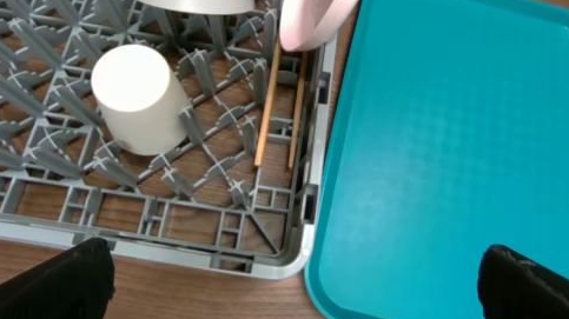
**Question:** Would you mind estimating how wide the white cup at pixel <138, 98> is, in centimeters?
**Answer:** 6.2

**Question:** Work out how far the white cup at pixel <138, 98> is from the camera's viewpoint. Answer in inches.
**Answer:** 11.0

